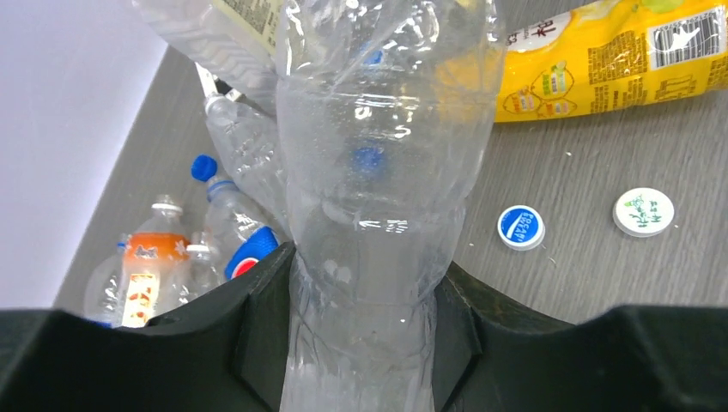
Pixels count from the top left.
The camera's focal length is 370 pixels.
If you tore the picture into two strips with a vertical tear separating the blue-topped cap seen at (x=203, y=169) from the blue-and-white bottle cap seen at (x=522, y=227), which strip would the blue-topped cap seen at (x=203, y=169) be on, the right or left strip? Left.
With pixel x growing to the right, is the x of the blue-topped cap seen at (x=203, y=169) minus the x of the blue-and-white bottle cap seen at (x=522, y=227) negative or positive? Negative.
